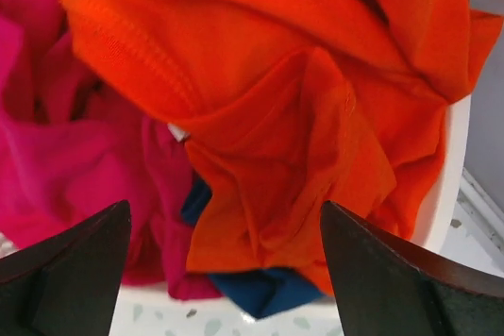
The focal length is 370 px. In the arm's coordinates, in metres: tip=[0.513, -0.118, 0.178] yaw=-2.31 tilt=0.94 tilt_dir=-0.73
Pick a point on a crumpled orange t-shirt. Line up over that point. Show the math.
Crumpled orange t-shirt: pixel (295, 76)
Spot straight below the gripper: (226, 208)
Gap right in the picture ~ 0.031 m
Gap up in the picture ~ 0.058 m
Picture right, in the arm's axes = (cos(yaw), sin(yaw)) = (cos(-2.31), sin(-2.31)) = (-0.674, -0.739)
Picture up, in the arm's axes = (-sin(yaw), cos(yaw)) = (0.739, -0.674)
Move = gap right * picture right + gap up * picture up = 0.031 * (-0.674, -0.739) + 0.058 * (0.739, -0.674) = (0.022, -0.062) m
Goal = tip + move = (0.513, -0.118) + (0.022, -0.062) = (0.535, -0.180) m
Length of the move = sqrt(0.022**2 + (-0.062)**2) = 0.066 m
Lined up to begin with (within 0.02 m)? 0.066 >= 0.02, so no
